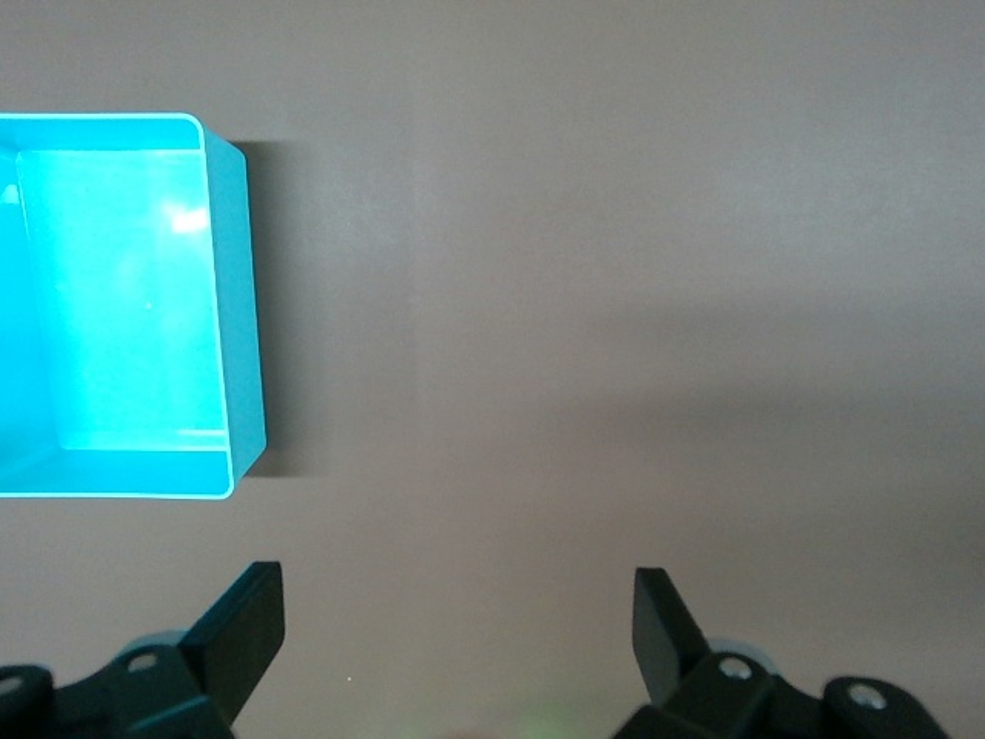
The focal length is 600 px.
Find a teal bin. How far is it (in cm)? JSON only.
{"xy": [131, 393], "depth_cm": 62.0}
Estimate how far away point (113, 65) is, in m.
0.554
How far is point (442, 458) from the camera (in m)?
0.628
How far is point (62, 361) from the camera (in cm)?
61.4
